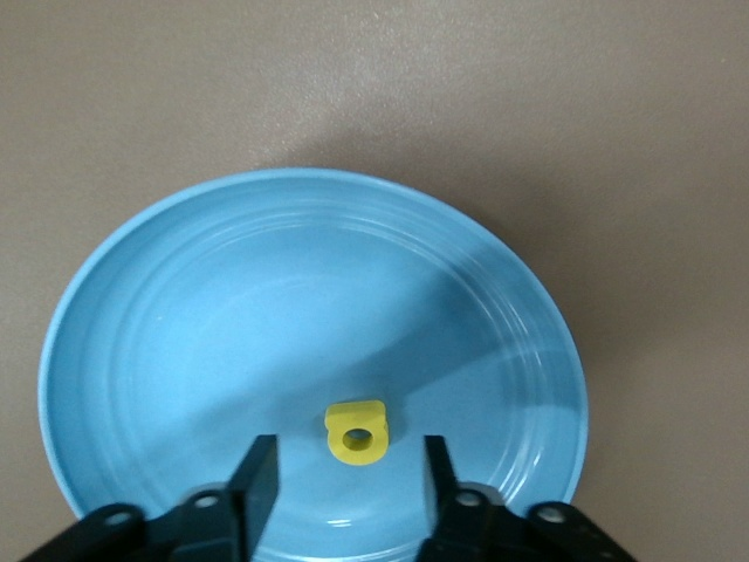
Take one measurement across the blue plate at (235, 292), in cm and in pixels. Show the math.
True size ≈ 18.6 cm
Opposite edges: (40, 365), (581, 365)
Size in pixels = 581 - 40 = 541 px
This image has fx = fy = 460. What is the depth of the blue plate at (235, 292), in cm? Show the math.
Depth = focal length * true size / size in pixels = 460 * 18.6 / 541 = 15.8 cm
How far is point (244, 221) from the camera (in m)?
0.155
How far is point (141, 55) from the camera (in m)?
0.151
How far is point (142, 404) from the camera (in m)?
0.183
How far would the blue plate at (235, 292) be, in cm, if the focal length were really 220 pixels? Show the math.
Depth = focal length * true size / size in pixels = 220 * 18.6 / 541 = 7.6 cm
